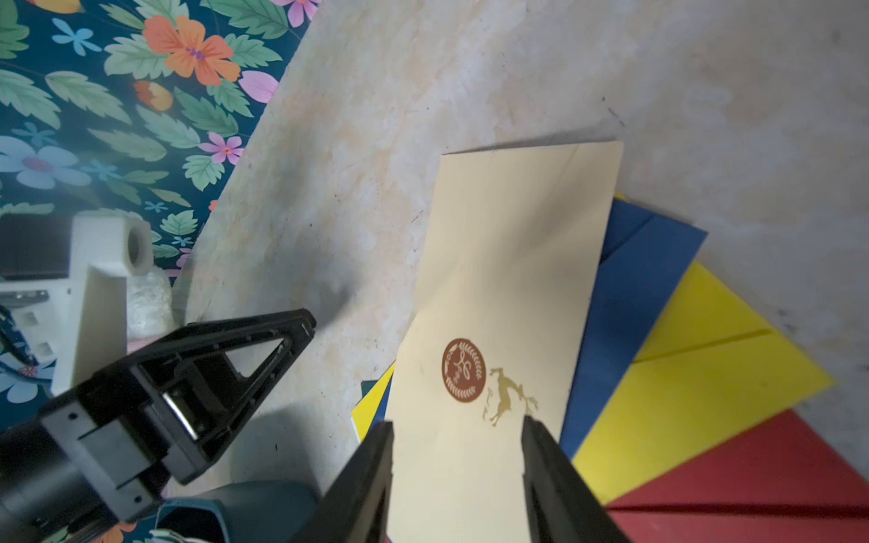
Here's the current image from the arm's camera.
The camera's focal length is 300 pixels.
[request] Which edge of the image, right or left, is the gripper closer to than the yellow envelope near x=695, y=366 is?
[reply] Left.
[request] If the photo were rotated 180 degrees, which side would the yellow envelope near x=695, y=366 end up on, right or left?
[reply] Left.
